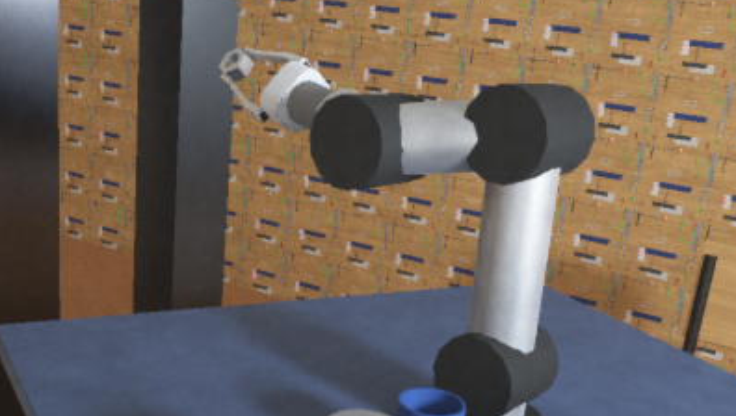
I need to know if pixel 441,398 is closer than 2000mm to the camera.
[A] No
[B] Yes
B
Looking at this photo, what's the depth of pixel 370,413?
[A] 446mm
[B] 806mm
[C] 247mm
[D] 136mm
B
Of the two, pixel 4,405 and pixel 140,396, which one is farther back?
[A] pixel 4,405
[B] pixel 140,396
A
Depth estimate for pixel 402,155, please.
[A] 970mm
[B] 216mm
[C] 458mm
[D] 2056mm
A
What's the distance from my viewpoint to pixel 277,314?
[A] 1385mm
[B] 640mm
A
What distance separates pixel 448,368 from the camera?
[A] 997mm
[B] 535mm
A
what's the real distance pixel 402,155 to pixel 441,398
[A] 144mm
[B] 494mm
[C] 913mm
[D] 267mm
D
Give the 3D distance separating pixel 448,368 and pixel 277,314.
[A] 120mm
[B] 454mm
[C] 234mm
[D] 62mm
B
